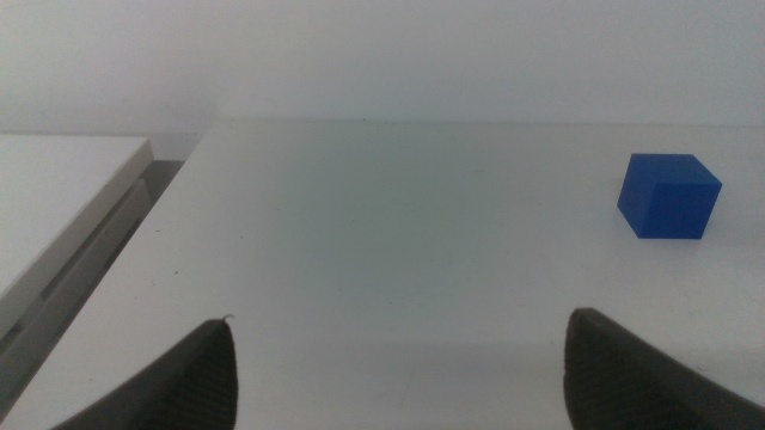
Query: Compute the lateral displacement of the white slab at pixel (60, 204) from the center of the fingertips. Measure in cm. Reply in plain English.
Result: With respect to the gripper tips, the lateral displacement of the white slab at pixel (60, 204) is 27.3 cm left.
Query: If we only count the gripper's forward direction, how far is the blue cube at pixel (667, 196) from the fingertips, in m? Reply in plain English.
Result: The axial distance from the jaws to the blue cube at pixel (667, 196) is 0.283 m.
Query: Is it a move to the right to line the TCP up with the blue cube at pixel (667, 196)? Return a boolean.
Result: True
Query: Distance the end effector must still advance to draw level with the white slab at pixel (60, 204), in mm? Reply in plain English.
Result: Measured along the approach axis, the fingertips are short of the white slab at pixel (60, 204) by 329 mm.
